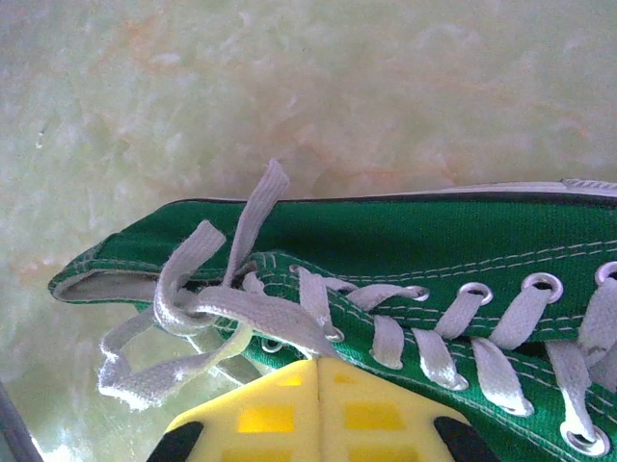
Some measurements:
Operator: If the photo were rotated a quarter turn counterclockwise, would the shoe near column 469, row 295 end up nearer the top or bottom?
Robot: top
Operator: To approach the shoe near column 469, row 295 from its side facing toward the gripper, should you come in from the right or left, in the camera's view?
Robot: left
